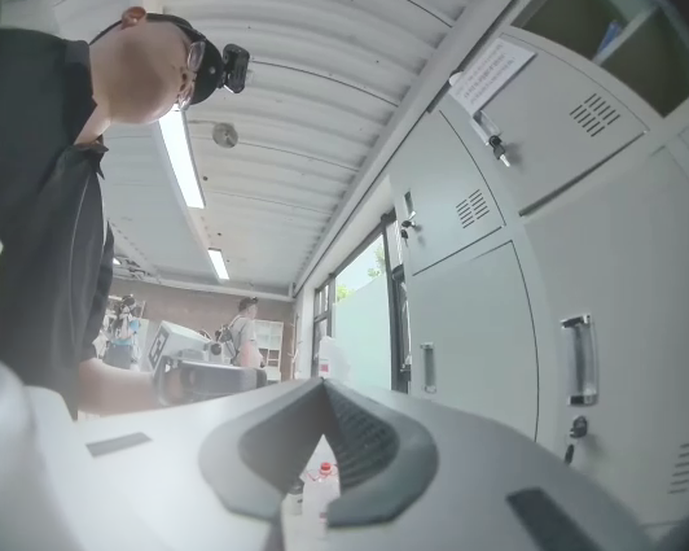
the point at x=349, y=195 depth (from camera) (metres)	2.06
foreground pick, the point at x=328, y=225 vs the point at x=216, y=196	point at x=216, y=196
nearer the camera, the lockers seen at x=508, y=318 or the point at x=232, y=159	lockers seen at x=508, y=318
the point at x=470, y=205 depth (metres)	0.37
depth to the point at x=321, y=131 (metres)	1.51
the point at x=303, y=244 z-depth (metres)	3.20
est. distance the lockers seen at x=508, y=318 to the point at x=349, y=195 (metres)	2.04
